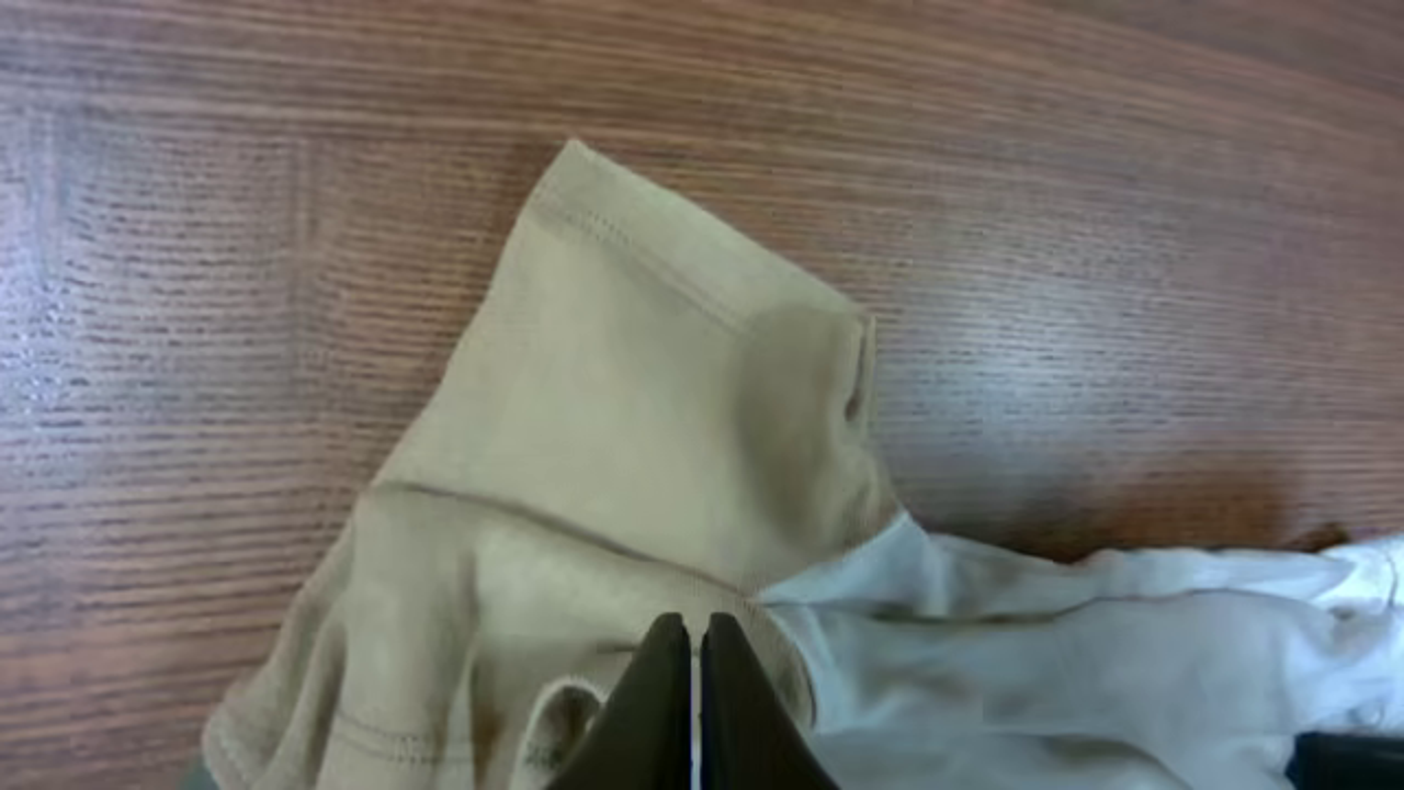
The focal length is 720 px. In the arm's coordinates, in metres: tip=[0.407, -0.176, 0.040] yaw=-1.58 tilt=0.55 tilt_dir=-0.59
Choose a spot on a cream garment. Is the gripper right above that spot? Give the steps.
Cream garment: pixel (630, 470)
Going straight down, the gripper lands at: (623, 565)
Gap right in the picture ~ 0.002 m
Gap up in the picture ~ 0.019 m
Picture right, in the arm's axes = (cos(yaw), sin(yaw)) = (cos(-1.58), sin(-1.58)) = (-0.009, -1.000)
Picture up, in the arm's axes = (-sin(yaw), cos(yaw)) = (1.000, -0.009)
Move = gap right * picture right + gap up * picture up = 0.002 * (-0.009, -1.000) + 0.019 * (1.000, -0.009) = (0.019, -0.002) m
Goal = tip + move = (0.407, -0.176) + (0.019, -0.002) = (0.426, -0.178) m
Distance to move = sqrt(0.019**2 + (-0.002)**2) = 0.019 m
Lined up (within 0.02 m)? 0.019 < 0.02, so yes
